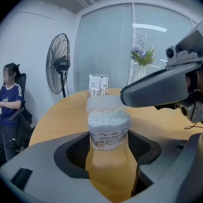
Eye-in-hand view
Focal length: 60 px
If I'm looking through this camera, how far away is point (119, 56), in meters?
approx. 0.707 m

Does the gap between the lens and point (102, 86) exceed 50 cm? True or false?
false

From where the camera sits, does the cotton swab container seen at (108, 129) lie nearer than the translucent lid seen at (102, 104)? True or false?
true

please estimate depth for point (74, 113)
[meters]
approx. 0.226 m

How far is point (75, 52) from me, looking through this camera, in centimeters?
approx. 101.9 cm

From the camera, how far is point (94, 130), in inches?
approx. 3.0 in

